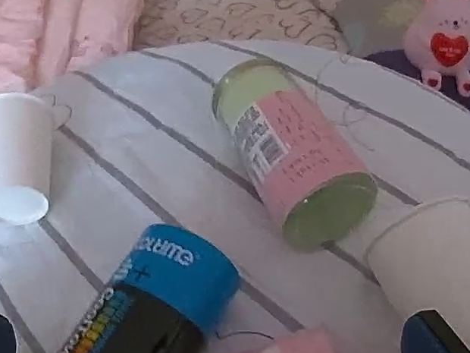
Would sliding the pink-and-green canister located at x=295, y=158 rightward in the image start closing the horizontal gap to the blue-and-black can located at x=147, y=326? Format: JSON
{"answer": "no"}
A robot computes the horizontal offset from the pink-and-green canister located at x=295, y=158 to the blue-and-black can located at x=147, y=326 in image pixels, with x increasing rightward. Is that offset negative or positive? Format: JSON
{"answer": "negative"}
